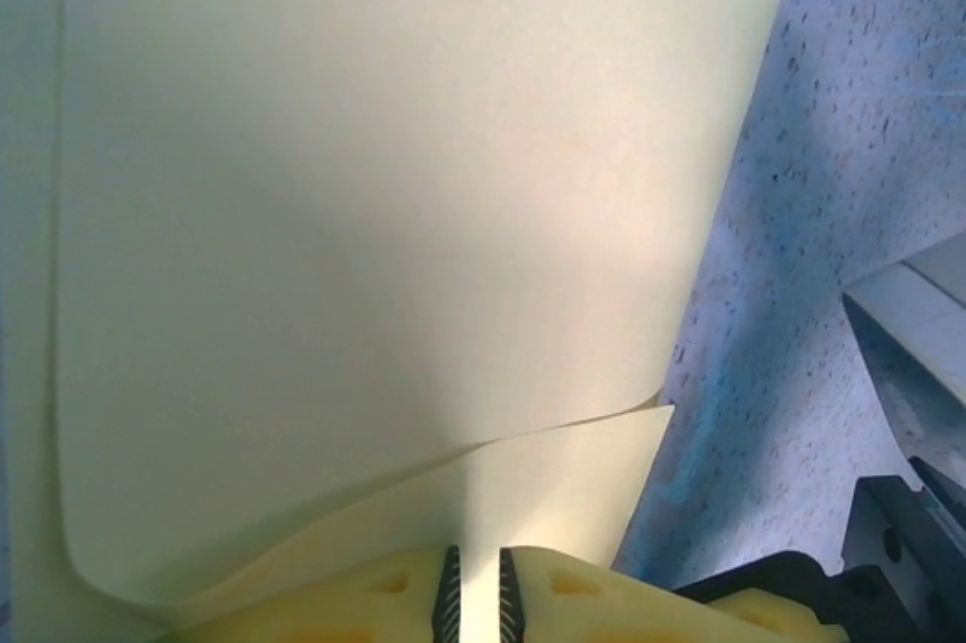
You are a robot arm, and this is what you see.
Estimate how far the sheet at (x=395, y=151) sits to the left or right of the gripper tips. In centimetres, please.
Maybe 0.8cm to the left.

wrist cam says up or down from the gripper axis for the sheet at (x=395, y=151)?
In the picture, up.

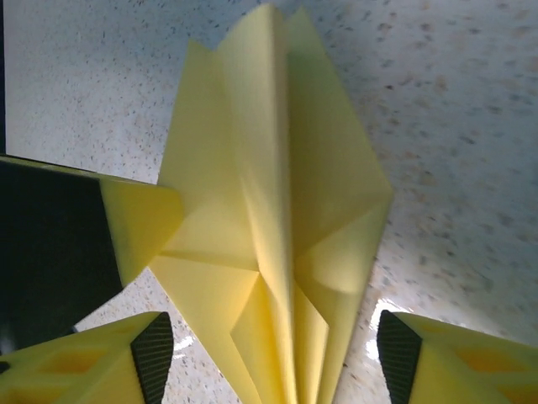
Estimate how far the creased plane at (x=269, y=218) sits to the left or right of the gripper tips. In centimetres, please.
Maybe 0.2cm to the left.

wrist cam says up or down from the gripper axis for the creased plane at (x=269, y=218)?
In the picture, up.

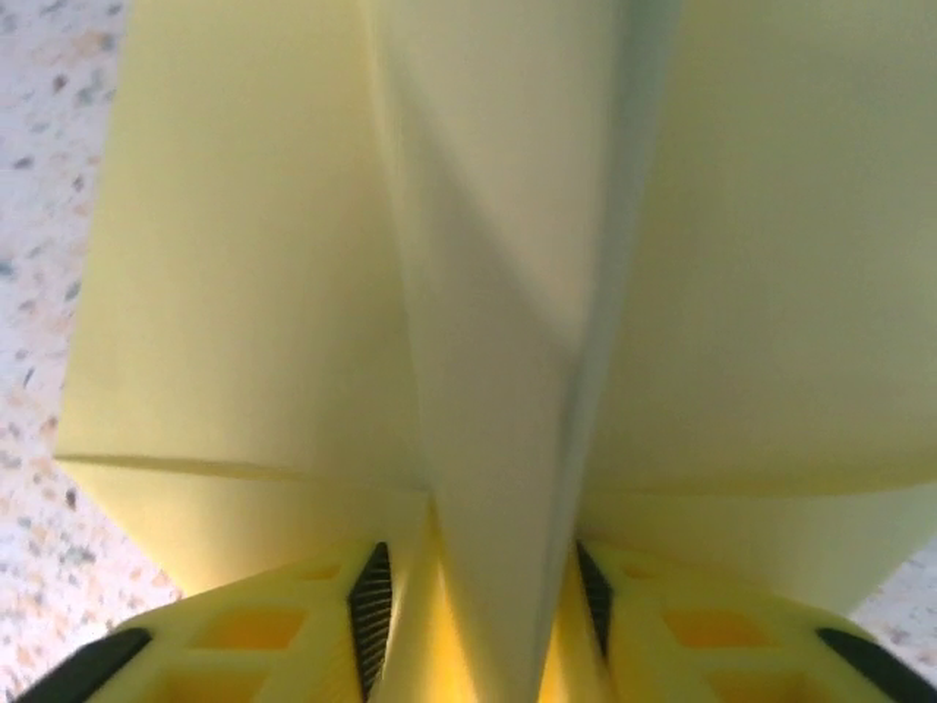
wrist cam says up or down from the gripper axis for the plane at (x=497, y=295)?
In the picture, up.

